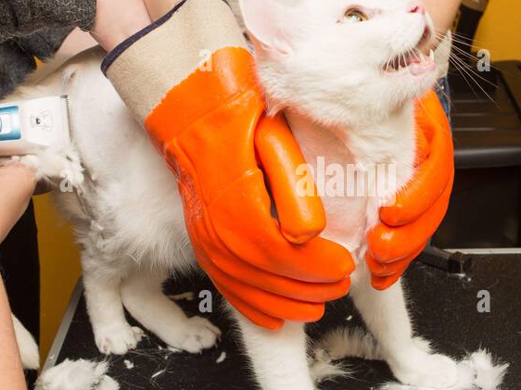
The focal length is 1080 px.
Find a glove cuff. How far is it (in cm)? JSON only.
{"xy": [171, 50], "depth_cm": 79.7}
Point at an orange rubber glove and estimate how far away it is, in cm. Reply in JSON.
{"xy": [234, 168], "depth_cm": 76.5}
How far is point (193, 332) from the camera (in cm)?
101.8
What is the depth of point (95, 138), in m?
0.930
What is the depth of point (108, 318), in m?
1.024
